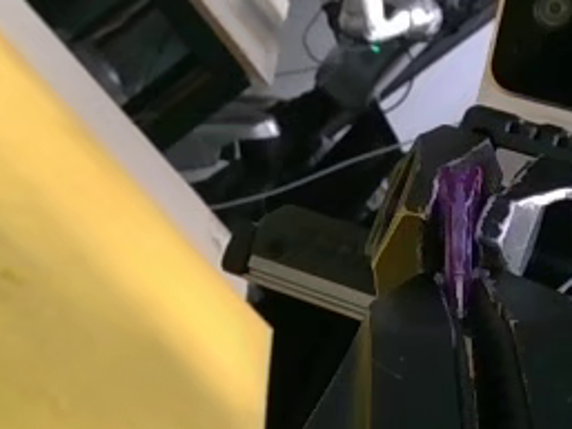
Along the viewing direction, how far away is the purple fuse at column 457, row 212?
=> 9.8 centimetres
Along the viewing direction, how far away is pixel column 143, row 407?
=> 38.9 centimetres
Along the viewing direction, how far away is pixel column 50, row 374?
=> 34.7 centimetres
